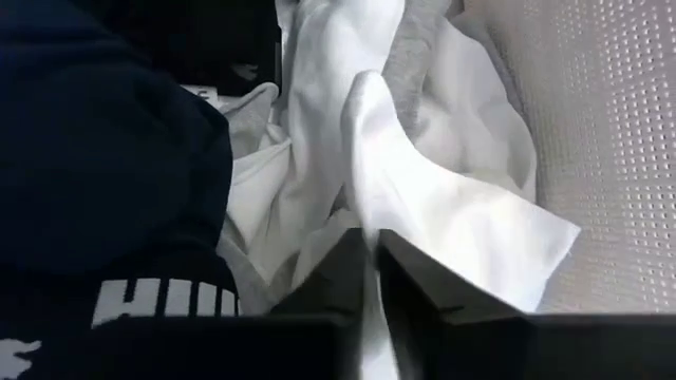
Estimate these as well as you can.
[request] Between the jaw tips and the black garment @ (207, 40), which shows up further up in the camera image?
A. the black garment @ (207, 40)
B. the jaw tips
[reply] A
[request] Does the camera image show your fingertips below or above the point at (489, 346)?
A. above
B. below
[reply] A
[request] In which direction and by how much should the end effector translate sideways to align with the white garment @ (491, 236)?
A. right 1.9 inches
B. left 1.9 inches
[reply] A
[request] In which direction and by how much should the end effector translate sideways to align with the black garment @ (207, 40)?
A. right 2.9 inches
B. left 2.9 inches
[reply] B
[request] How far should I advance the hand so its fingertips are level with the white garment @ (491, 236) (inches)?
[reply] 0.9 inches
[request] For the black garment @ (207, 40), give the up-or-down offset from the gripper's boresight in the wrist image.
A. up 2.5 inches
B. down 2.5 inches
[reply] A
